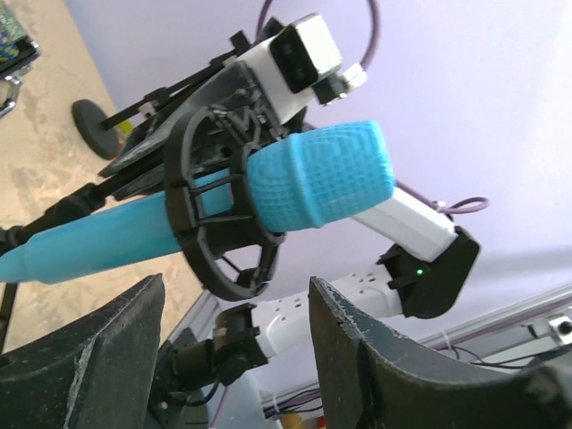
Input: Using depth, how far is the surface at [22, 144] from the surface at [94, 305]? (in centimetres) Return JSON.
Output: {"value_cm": 21.8}
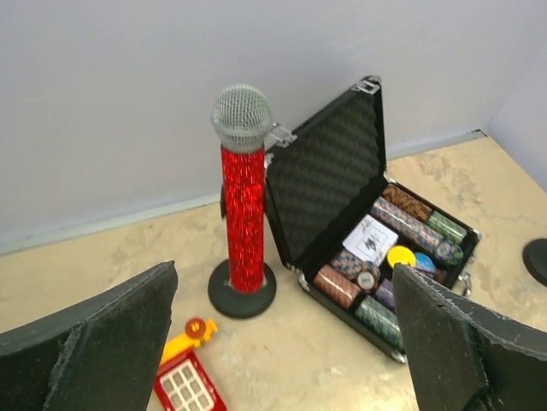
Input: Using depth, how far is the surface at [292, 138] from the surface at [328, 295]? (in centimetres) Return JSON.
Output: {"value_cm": 25.2}
